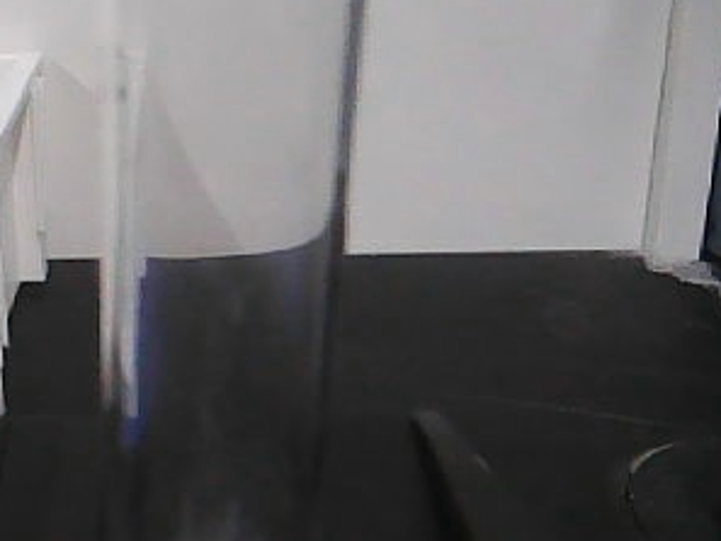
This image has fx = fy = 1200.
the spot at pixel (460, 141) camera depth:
624 mm.
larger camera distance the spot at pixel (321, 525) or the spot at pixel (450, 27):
The spot at pixel (450, 27).
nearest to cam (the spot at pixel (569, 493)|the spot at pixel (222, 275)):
The spot at pixel (222, 275).
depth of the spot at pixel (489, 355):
546 mm.
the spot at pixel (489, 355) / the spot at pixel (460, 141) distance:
130 mm.
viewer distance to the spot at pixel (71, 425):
104 mm.
